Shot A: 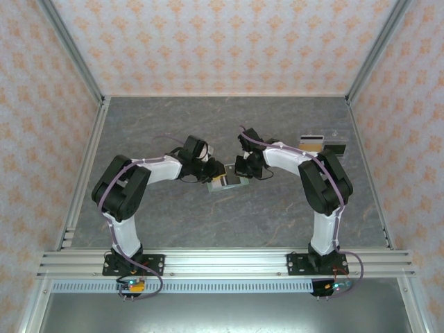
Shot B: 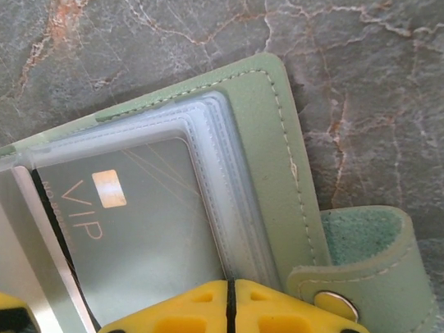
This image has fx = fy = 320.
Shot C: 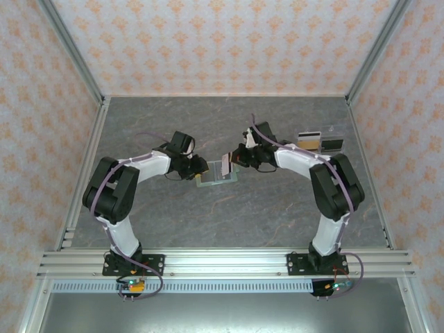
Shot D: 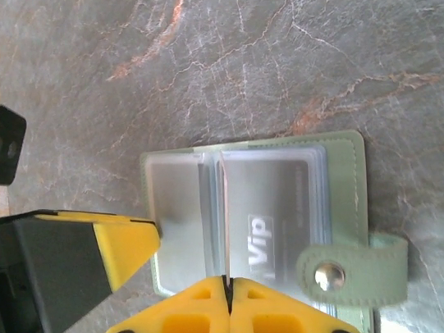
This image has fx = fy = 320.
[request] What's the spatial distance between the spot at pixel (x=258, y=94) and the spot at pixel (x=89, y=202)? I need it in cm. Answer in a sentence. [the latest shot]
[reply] As the crow flies, the spot at pixel (x=258, y=94) to the spot at pixel (x=89, y=202) is 22.3 cm.
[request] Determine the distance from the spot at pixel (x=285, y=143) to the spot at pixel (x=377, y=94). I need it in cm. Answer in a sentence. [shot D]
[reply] The actual distance between the spot at pixel (x=285, y=143) and the spot at pixel (x=377, y=94) is close to 4.6 cm.
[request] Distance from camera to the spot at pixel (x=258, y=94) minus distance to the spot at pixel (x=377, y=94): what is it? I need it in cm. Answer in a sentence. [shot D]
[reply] From the viewpoint, the spot at pixel (x=258, y=94) is farther than the spot at pixel (x=377, y=94) by approximately 4.0 cm.
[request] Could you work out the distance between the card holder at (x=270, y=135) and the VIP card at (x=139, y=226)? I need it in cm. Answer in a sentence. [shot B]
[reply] The distance of the card holder at (x=270, y=135) from the VIP card at (x=139, y=226) is about 4.9 cm.
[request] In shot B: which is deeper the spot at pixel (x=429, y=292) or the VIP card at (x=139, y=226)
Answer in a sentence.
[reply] Of the spot at pixel (x=429, y=292) and the VIP card at (x=139, y=226), the more remote from the camera is the VIP card at (x=139, y=226).
